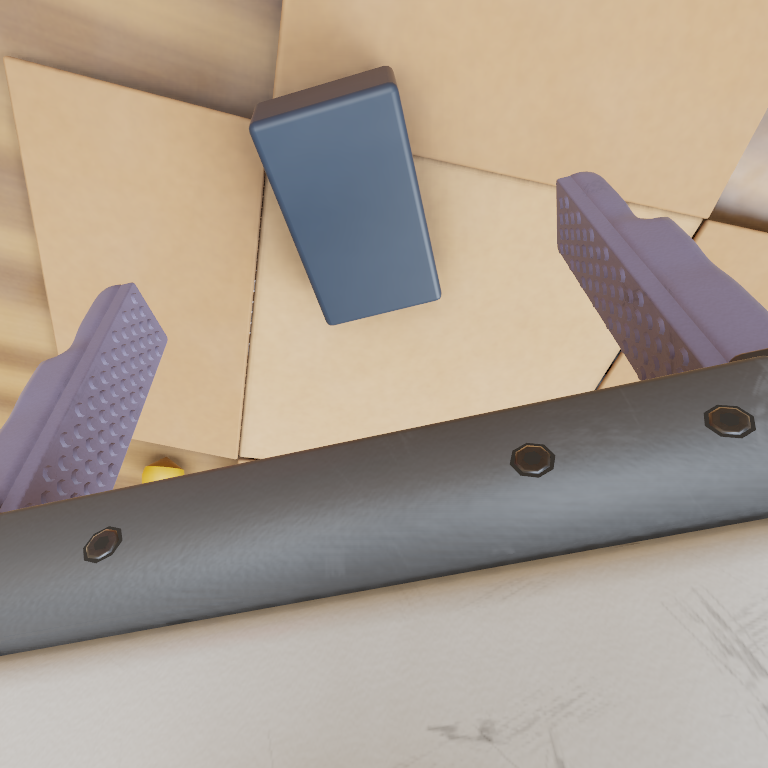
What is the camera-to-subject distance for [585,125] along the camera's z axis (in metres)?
0.229

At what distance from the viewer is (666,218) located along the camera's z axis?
113mm

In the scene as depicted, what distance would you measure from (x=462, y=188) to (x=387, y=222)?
4.4 centimetres

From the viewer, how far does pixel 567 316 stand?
0.291 metres

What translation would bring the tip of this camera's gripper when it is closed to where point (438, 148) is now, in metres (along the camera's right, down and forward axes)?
(0.032, -0.064, 0.079)

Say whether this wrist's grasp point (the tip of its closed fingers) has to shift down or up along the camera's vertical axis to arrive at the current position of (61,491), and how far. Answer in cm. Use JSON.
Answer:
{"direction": "down", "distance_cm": 5.2}

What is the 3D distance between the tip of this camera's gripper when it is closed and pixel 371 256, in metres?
0.083

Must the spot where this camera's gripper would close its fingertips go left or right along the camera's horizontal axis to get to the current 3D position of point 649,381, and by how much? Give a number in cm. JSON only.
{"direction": "right", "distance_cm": 4.1}

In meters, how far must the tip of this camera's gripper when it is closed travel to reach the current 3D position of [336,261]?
0.084

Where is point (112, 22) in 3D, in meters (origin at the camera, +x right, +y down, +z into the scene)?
(-0.100, -0.133, 0.205)

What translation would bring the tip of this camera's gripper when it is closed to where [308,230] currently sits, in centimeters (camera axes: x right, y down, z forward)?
(-2.0, -2.9, 7.1)

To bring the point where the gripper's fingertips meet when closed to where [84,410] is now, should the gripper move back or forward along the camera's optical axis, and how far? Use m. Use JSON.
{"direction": "back", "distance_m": 0.034}

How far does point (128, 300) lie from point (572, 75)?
0.186 m

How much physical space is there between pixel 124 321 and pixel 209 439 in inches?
8.03

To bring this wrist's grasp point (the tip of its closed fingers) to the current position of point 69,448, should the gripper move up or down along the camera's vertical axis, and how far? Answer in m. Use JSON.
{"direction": "down", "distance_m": 0.044}

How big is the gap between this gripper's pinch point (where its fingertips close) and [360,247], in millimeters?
81

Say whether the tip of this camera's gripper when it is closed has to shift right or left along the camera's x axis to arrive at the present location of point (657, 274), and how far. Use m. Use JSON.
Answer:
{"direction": "right", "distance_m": 0.059}

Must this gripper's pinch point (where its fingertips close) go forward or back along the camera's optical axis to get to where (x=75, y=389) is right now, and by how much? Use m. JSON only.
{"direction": "back", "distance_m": 0.034}

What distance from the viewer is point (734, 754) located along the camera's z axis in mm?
38

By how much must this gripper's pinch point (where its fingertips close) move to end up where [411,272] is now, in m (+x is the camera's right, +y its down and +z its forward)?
(0.022, -0.015, 0.087)
